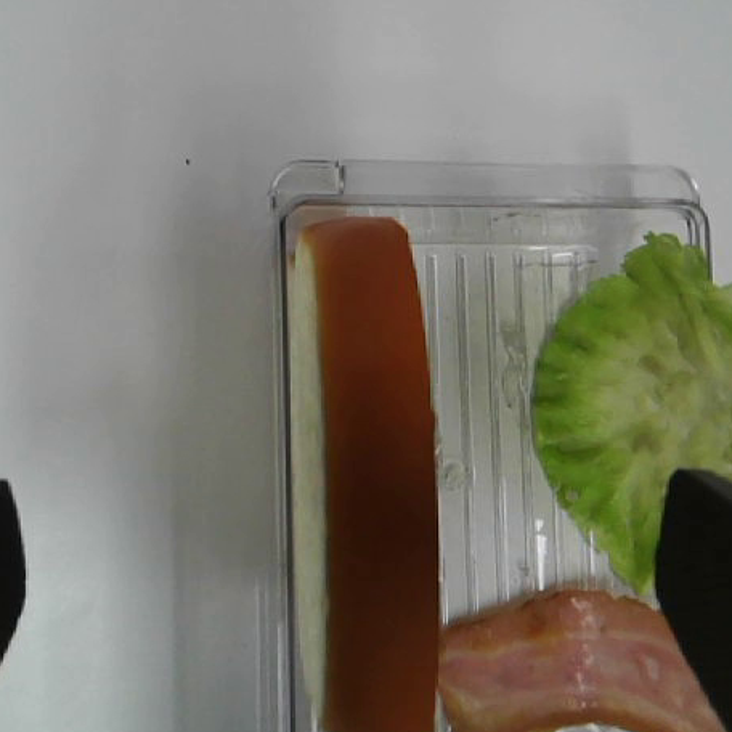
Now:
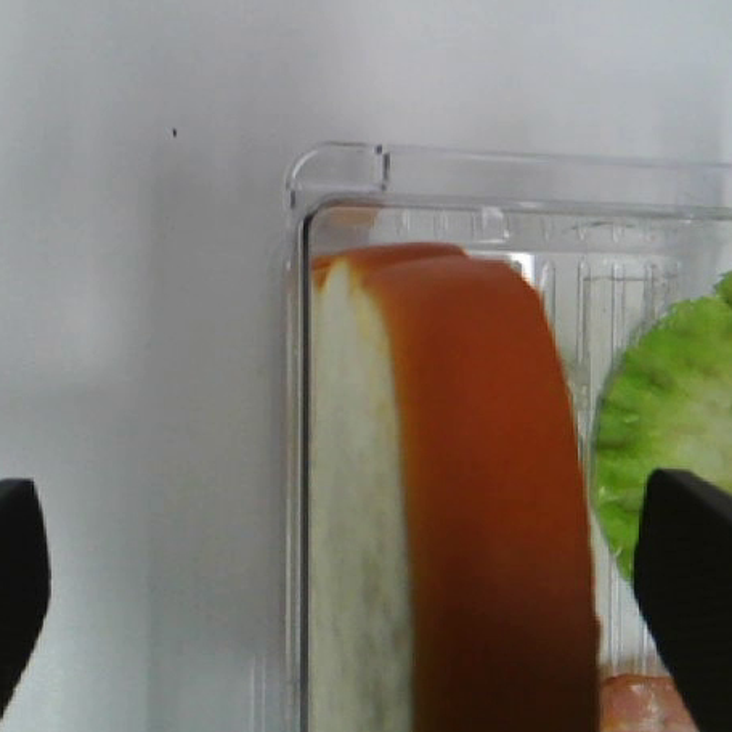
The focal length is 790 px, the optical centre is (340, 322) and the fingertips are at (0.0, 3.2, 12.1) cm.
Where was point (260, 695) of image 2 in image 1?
[263, 606]
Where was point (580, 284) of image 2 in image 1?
[515, 270]
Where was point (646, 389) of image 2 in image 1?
[571, 351]
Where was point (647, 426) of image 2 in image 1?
[574, 381]
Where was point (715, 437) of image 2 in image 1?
[628, 386]
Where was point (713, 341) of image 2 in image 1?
[623, 309]
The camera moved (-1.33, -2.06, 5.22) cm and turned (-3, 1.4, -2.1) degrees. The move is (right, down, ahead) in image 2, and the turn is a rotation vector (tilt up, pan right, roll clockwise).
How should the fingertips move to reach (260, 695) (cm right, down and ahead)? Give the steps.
In image 1: (263, 606)
Lens distortion: small
With the camera's turn undone = (263, 606) rotated by (3, -1.4, 2.1) degrees = (235, 558)
Shift in y = 558 - 695 = -137 px
Pixels from centre = 558 - 322 = 236 px
Depth = (focal length * move down - pixels from centre * move ahead) / shift = (790 * (-2.06) - 236 * 5.22) / (-137) = (-1627.4 - 1231.92) / (-137) = -2859.32 / (-137) = 20.9 cm
Right of the camera = (x - centre x) * depth / focal length = (260 - 340) * 20.9 / 790 = -2.1 cm
Down from the camera = (y - centre y) * depth / focal length = (695 - 322) * 20.9 / 790 = 9.9 cm
Offset = (right, down, depth) - fingertips = (-2.1, 9.9, 20.9) - (0.0, 3.2, 12.1) = (-2.1, 6.7, 8.8) cm
Between the fingers? no
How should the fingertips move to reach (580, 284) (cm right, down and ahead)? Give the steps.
In image 1: (515, 270)
Lens distortion: small
With the camera's turn undone = (515, 270) rotated by (3, -1.4, 2.1) degrees = (498, 235)
Shift in x = 498 - 580 = -82 px
Pixels from centre = 498 - 340 = 158 px
Depth = (focal length * move right - pixels from centre * move ahead) / shift = (790 * (-1.33) - 158 * 5.22) / (-82) = (-1050.7 - 824.76) / (-82) = -1875.46 / (-82) = 22.9 cm
Right of the camera = (x - centre x) * depth / focal length = (580 - 340) * 22.9 / 790 = 7.0 cm
Down from the camera = (y - centre y) * depth / focal length = (284 - 322) * 22.9 / 790 = -1.1 cm
Offset = (right, down, depth) - fingertips = (7.0, -1.1, 22.9) - (0.0, 3.2, 12.1) = (7.0, -4.3, 10.8) cm
Between the fingers? no
